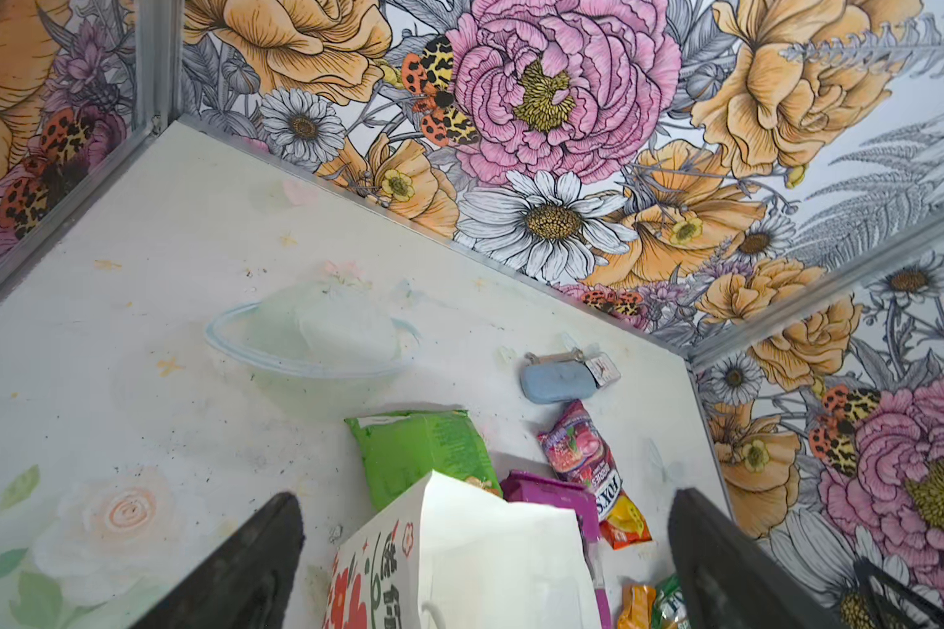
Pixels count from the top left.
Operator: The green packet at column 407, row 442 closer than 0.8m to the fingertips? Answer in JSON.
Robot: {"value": true}
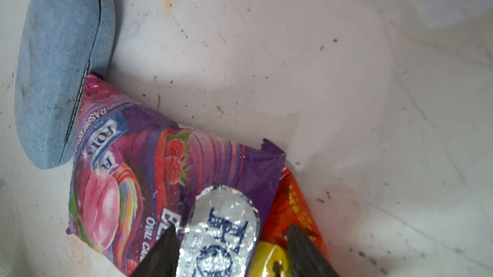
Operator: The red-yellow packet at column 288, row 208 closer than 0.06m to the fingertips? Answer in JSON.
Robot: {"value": true}
